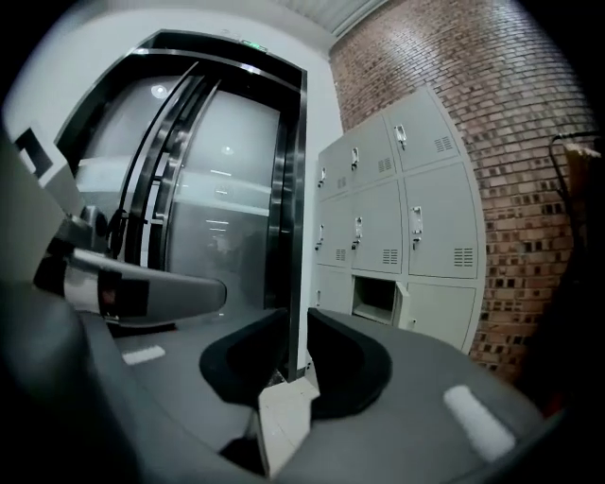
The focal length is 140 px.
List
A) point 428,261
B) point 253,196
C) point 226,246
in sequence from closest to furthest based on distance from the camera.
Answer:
point 428,261
point 226,246
point 253,196

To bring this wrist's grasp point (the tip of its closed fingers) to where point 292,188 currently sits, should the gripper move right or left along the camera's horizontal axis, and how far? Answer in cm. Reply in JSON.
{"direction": "left", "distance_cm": 6.1}

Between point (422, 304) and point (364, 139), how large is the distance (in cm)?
89.5

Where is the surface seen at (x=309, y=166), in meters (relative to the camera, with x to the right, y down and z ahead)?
(0.060, -0.576, 1.050)

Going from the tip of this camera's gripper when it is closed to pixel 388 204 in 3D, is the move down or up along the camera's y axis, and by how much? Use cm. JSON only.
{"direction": "up", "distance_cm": 21.6}

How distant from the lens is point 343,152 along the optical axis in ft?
2.760

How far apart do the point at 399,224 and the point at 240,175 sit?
3.479ft

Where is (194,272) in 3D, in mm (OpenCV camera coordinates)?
(-680, 207, 766)

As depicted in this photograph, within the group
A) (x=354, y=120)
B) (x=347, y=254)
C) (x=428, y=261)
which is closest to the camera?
(x=428, y=261)

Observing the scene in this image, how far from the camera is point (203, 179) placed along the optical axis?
821mm

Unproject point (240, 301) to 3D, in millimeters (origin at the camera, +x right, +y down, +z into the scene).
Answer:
(-431, 430, 914)

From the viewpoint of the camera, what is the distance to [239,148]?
0.966 m

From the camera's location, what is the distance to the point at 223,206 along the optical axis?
0.896m

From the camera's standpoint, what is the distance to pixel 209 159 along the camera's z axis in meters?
0.841

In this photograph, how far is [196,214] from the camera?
793 mm

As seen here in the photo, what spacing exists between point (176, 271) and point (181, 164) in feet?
2.324

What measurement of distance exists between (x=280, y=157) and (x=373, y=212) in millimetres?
952

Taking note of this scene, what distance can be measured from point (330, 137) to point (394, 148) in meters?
0.925

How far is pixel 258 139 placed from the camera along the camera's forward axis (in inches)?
41.49

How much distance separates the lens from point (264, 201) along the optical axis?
1062 millimetres

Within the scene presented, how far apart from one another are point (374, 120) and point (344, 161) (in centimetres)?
31.3

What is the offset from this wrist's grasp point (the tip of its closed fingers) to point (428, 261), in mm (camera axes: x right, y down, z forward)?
(481, 27, 322)

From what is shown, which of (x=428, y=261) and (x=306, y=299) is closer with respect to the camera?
(x=428, y=261)

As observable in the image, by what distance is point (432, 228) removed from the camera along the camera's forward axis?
1.401ft

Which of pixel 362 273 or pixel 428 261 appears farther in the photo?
pixel 362 273

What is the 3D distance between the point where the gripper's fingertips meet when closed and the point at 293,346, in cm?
102.6

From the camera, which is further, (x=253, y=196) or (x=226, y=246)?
(x=253, y=196)
